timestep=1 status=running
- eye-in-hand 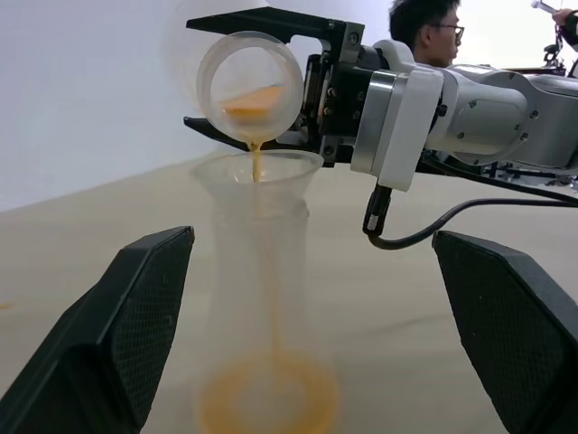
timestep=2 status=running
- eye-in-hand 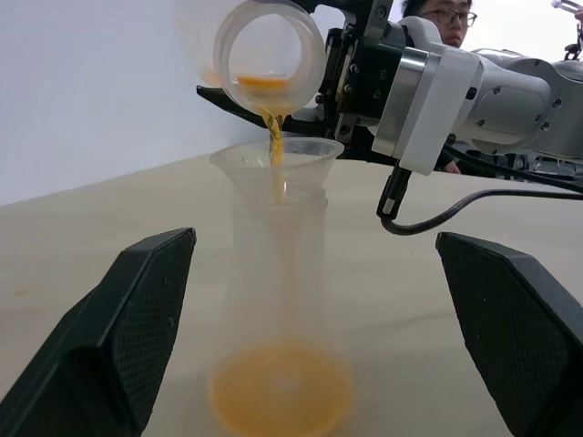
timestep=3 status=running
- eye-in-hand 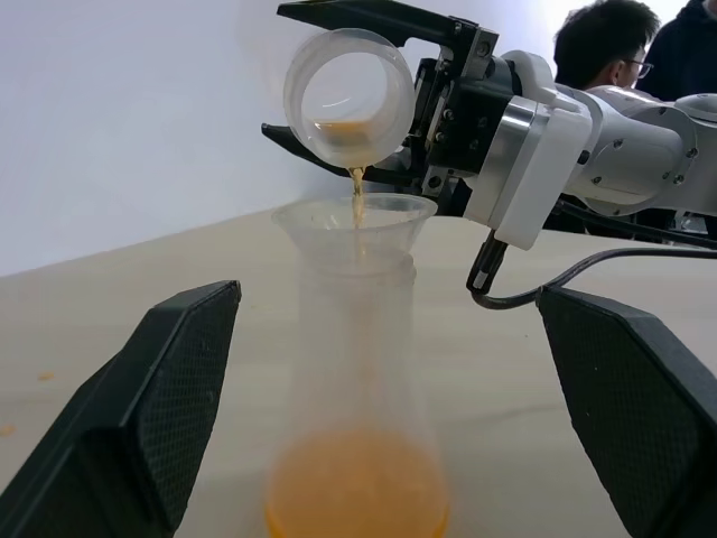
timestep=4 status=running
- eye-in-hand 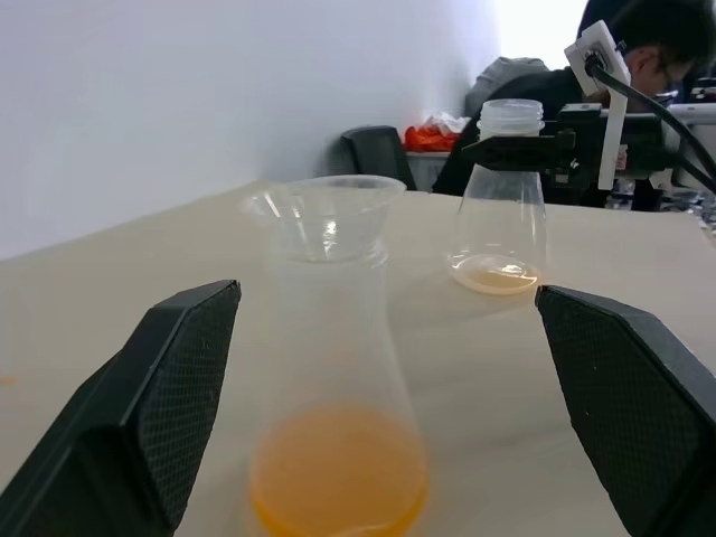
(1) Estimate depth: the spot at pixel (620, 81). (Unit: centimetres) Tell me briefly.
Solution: Approximately 26.0 cm.
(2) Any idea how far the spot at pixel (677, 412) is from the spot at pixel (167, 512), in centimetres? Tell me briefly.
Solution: ~7.4 cm
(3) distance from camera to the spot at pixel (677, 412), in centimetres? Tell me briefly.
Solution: Maybe 6.0 cm.
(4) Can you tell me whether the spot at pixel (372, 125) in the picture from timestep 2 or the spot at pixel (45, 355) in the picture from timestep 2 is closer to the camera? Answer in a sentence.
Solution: I'd say the spot at pixel (45, 355) in the picture from timestep 2.
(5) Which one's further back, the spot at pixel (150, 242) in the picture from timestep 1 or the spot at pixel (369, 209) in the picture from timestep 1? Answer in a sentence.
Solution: The spot at pixel (369, 209) in the picture from timestep 1 is the more distant one.
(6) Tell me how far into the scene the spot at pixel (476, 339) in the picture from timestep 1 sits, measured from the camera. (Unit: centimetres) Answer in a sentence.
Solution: That's 7.9 cm.
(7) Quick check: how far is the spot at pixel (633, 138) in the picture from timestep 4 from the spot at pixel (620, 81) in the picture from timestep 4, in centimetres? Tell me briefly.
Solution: Straight line: 4.1 cm.
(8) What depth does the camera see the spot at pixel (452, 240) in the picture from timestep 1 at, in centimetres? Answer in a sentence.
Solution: I'd say 9.4 cm.
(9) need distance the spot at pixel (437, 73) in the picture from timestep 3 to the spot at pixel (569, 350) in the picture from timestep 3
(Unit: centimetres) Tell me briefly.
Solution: roughly 13.6 cm
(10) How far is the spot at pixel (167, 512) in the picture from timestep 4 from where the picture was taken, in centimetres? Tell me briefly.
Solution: Estimated at 6.4 cm.
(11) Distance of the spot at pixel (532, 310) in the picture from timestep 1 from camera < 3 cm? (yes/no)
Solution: no
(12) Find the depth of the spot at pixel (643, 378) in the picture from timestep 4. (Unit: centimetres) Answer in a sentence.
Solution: The depth is 6.5 cm.
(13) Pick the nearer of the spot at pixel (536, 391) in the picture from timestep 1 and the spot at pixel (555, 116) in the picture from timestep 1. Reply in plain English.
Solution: Looks like the spot at pixel (536, 391) in the picture from timestep 1.
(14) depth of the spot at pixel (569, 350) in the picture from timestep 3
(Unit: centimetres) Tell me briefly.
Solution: Approximately 8.9 cm.
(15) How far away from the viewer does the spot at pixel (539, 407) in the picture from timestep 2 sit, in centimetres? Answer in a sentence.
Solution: That's 6.2 cm.
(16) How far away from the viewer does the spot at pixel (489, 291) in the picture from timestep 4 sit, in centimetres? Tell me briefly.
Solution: 41.0 cm, roughly.
